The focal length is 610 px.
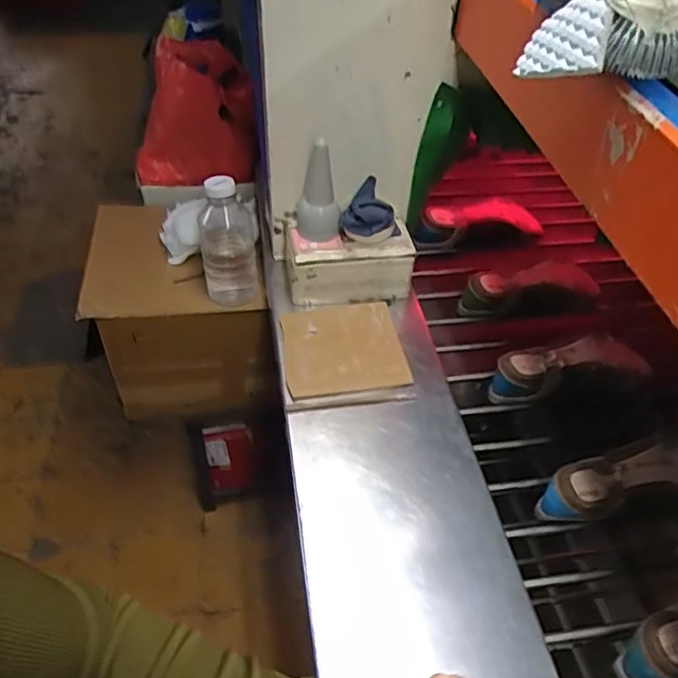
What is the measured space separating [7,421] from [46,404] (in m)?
0.114

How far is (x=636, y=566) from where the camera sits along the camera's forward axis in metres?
1.045

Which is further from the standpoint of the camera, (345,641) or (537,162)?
(537,162)

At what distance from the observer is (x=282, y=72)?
0.866 meters

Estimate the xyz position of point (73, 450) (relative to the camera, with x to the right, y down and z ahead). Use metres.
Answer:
(-0.760, 0.317, 1.731)

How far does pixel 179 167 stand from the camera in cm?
137.7

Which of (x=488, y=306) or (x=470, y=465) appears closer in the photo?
(x=470, y=465)

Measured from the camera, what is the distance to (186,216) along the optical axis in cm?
115.5

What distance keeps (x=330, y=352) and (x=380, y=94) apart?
1.276 ft

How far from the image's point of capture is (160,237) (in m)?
1.226

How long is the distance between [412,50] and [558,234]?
57.4 centimetres

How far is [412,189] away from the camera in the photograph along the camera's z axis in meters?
1.028

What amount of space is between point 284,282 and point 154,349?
29.0 cm

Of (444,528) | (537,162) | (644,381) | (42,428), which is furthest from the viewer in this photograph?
(42,428)

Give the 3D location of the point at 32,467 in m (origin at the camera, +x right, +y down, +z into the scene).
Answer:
(-0.862, 0.362, 1.702)

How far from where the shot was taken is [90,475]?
1697 mm

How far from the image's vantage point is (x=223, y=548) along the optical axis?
160.7 centimetres

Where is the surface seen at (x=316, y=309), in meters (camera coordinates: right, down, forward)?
(-0.038, -0.048, 0.998)

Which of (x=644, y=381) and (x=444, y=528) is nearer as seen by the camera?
(x=444, y=528)

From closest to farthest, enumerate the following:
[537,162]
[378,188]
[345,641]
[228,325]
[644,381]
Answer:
[345,641]
[644,381]
[378,188]
[228,325]
[537,162]

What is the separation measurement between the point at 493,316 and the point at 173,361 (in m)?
0.615

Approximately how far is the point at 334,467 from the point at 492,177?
2.926 ft

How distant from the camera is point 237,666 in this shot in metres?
0.362
